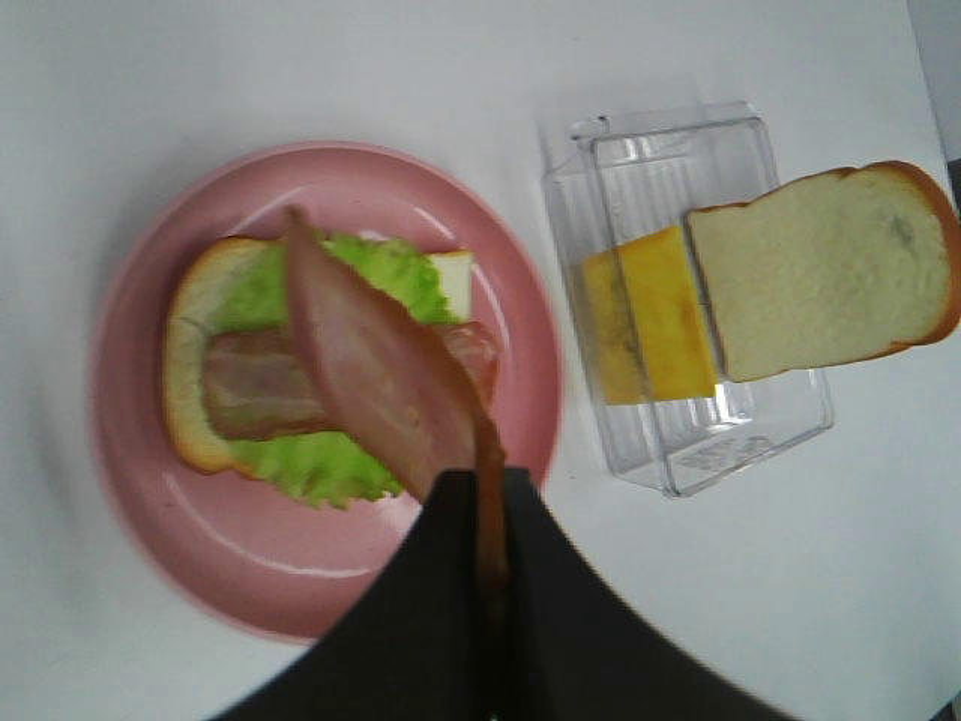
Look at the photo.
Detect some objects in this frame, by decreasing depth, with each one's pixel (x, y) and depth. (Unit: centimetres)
- clear plastic container: [623, 179], 43.4 cm
- bread slice: [837, 266], 38.8 cm
- yellow cheese slice: [665, 314], 34.7 cm
- pink plate: [253, 556], 30.3 cm
- green lettuce leaf: [325, 466], 30.1 cm
- bread slice: [201, 292], 28.8 cm

